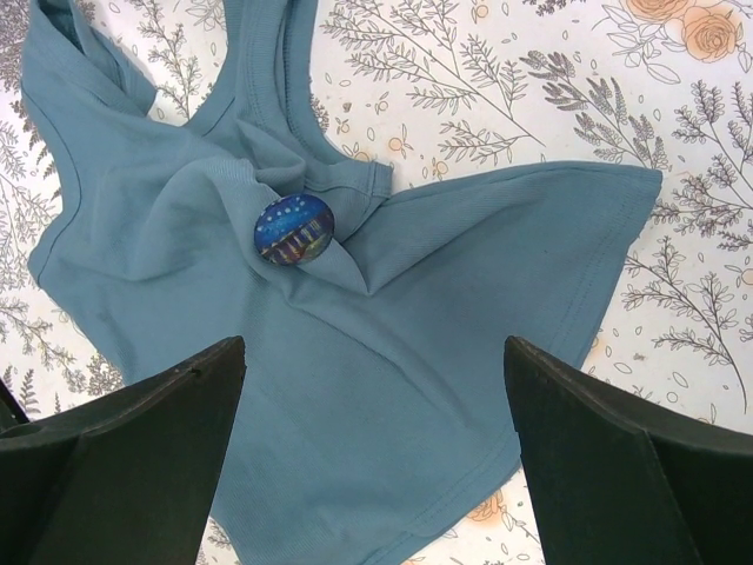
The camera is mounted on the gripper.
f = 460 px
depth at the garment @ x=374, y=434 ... 30.2 centimetres
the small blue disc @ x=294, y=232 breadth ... 4.1 centimetres
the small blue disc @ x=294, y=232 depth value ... 24.2 centimetres
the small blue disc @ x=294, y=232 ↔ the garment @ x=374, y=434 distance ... 14.5 centimetres
